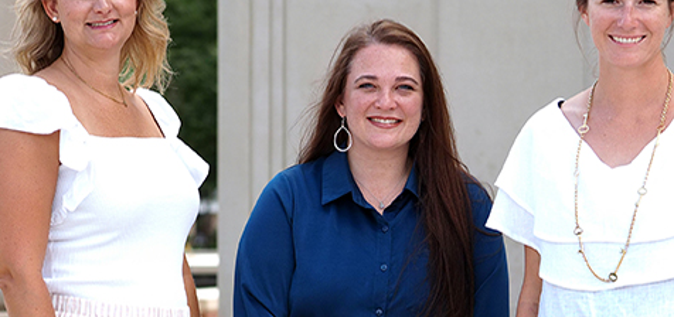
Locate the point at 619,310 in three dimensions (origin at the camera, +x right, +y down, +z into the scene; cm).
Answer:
(61, 33, 273)

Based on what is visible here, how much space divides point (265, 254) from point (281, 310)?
14 centimetres

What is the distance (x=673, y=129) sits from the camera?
2770mm

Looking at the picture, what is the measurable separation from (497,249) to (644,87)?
2.08 ft

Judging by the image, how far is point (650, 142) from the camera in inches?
110

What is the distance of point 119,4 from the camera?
3.20 metres

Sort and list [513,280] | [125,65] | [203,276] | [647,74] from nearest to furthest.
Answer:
[647,74] < [125,65] < [513,280] < [203,276]

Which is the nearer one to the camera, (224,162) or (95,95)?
(95,95)

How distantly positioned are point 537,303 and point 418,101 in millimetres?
586

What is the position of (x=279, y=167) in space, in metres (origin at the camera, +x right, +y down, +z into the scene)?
(-0.33, 0.05, 7.32)

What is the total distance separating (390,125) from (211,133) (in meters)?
25.7

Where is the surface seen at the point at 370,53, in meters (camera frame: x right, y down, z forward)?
(0.08, -0.27, 3.22)

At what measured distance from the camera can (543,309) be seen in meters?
2.90

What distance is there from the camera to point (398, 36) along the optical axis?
321 cm

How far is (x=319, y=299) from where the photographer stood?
3.13 m

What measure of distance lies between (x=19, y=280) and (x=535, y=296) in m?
1.19

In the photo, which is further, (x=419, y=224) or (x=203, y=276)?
(x=203, y=276)

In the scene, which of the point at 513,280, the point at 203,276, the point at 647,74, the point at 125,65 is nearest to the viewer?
the point at 647,74

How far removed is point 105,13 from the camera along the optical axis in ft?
10.4

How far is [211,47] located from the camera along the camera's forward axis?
28.5 m

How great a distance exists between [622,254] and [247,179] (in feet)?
15.6

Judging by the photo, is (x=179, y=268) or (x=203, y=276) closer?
(x=179, y=268)

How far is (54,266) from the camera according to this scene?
3.01m
